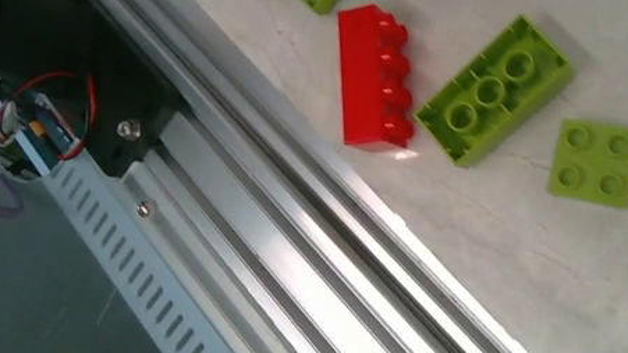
Prompt: Suppose two grippers wait at opposite side edges of the image. Which one, right or left, has the shorter reach to the green square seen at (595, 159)?
Response: Right.

Prompt: Tearing strips off a print of this image starting at its bottom, which of the long green brick seen at (518, 72) or the green square is torn away first?
Response: The green square.

Prompt: A crop window starts centred on the image; to move it farther from the green square, should it slide left or right?
Response: Left.

Prompt: Which side edge of the image, right or left, would the long green brick seen at (518, 72) reach first if pushed sideways along the shortest route out?
Response: Right.

